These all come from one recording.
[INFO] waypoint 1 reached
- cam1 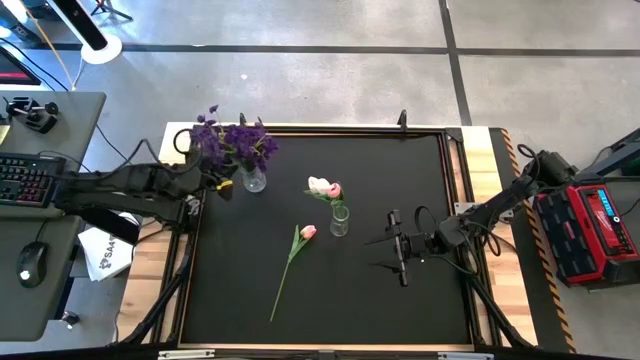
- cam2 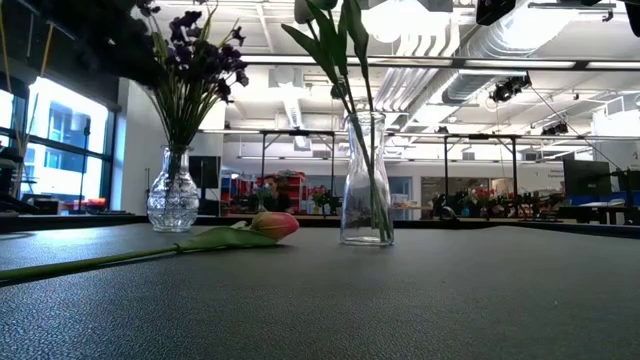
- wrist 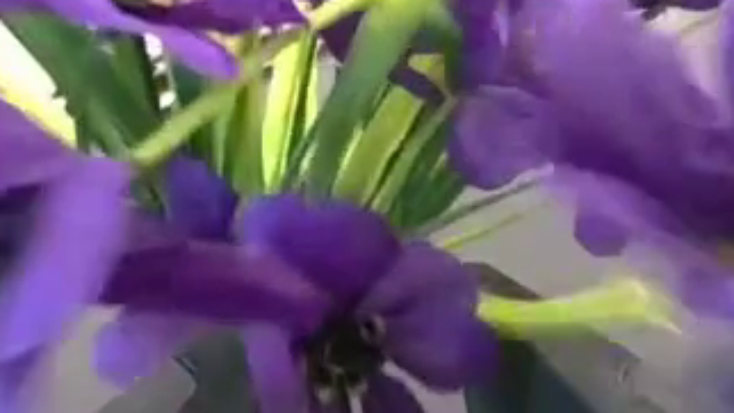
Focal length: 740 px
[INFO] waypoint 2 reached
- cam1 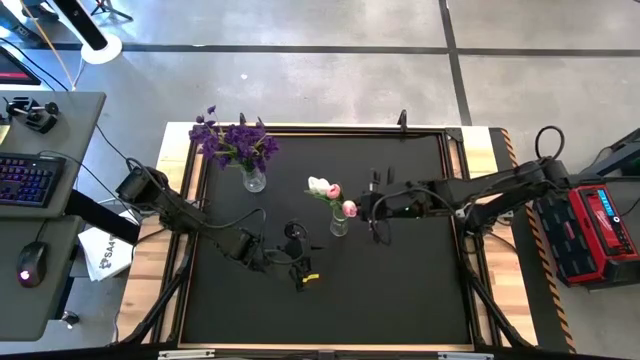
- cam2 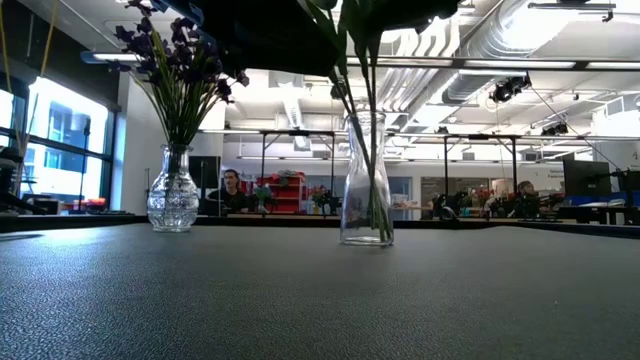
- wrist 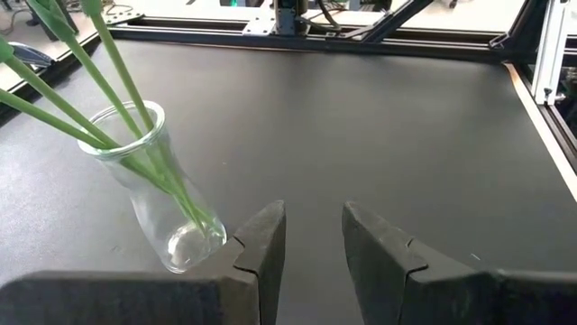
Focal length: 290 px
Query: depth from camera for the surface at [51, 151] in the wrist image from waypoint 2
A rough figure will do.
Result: approx. 36 centimetres
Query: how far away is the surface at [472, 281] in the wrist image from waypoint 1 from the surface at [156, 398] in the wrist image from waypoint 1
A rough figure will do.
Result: approx. 5 centimetres
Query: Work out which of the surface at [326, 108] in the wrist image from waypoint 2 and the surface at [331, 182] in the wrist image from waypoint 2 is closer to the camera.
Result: the surface at [331, 182] in the wrist image from waypoint 2
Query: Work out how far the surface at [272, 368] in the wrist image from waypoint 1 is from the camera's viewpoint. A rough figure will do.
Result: approx. 8 centimetres
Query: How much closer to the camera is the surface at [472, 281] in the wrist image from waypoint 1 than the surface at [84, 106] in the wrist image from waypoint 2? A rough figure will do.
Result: 33 centimetres
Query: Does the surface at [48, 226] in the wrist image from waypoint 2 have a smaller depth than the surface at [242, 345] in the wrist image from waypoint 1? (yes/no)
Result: no
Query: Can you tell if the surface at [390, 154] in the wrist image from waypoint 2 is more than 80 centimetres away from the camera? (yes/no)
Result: no
